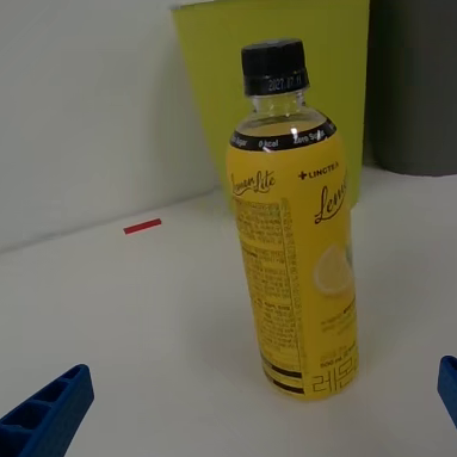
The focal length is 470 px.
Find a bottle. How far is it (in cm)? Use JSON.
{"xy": [288, 175], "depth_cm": 22.0}
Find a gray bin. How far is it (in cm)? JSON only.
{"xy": [440, 62], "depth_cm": 50.2}
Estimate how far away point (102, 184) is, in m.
0.570
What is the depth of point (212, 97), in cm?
45.4
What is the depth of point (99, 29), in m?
0.500
